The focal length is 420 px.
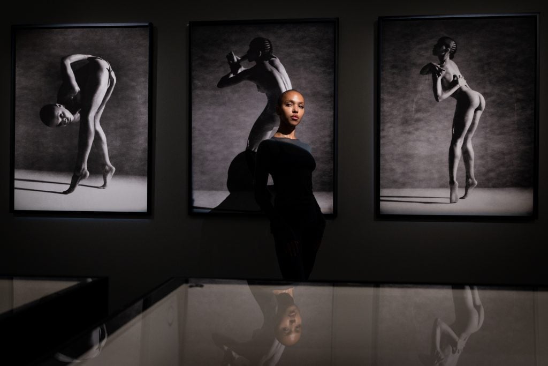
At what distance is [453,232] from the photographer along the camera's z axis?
122 inches

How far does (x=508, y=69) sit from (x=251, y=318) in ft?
9.64

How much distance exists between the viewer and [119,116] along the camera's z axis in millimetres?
3273

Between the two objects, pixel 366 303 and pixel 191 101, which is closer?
pixel 366 303

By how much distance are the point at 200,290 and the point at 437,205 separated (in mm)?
2366

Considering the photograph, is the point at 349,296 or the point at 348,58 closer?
the point at 349,296

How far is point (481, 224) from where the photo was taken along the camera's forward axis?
3.08 meters

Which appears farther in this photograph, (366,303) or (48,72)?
(48,72)

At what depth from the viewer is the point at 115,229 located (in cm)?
331

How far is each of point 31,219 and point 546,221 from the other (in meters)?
3.91

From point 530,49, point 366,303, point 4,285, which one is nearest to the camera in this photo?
point 366,303

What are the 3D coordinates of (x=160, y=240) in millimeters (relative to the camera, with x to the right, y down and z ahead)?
(-880, 447, 3273)

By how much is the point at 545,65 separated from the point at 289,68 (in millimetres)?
1838

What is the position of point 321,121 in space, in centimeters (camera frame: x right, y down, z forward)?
(35, -45, 313)

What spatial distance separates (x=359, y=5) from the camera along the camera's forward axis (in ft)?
10.4

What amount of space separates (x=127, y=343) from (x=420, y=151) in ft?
8.91

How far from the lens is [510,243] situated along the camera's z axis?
3.07 m

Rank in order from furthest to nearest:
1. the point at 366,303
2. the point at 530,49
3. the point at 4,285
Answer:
1. the point at 530,49
2. the point at 4,285
3. the point at 366,303

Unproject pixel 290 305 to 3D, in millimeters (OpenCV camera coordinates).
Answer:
(41, 295, 1021)

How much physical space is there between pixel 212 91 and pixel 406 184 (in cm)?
160

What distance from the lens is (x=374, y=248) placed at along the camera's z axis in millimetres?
3135

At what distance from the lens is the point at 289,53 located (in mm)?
3162

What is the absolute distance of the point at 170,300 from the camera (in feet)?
3.41
